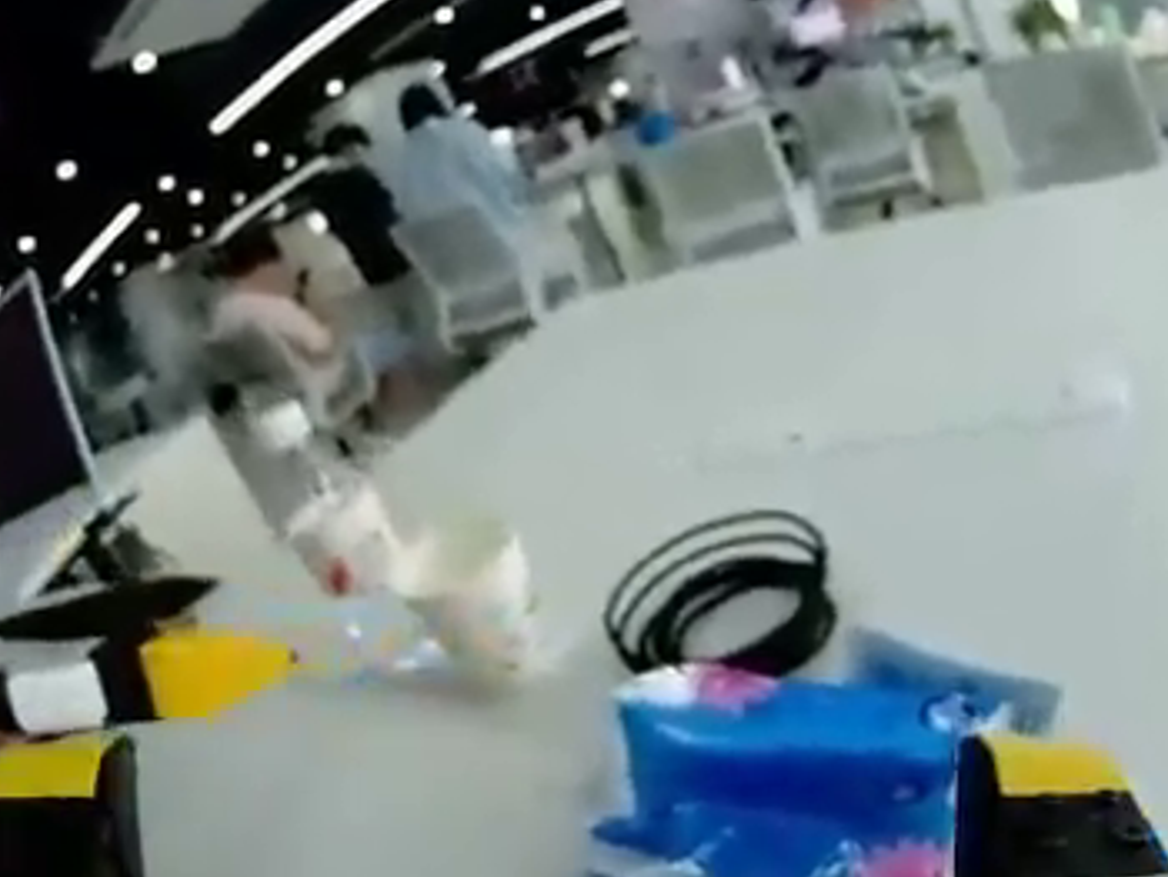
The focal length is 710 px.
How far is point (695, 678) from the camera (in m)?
0.268
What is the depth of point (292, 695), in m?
0.443
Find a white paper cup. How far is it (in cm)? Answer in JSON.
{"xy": [485, 591], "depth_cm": 33.5}
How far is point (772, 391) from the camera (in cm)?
56.0
